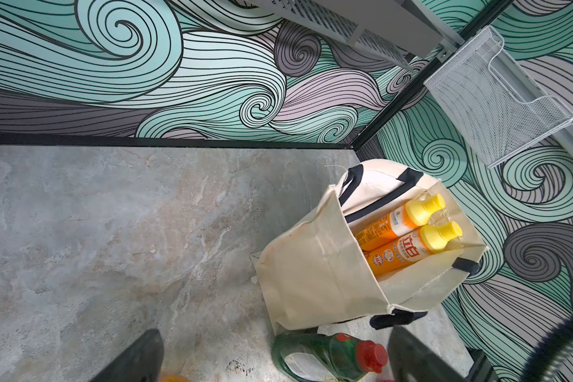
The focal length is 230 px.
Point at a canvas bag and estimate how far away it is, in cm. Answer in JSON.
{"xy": [320, 287], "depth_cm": 30.7}
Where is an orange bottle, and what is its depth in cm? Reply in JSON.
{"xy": [408, 216], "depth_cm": 47.2}
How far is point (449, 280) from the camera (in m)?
0.345
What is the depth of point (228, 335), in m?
0.381
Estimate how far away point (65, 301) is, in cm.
31.0
